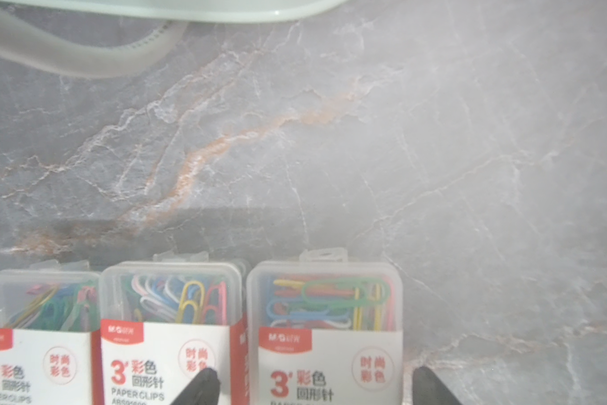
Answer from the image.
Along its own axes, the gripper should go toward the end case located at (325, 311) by 0.2 centimeters to the right and 1.7 centimeters up.
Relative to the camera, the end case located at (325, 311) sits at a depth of 9.7 centimeters.
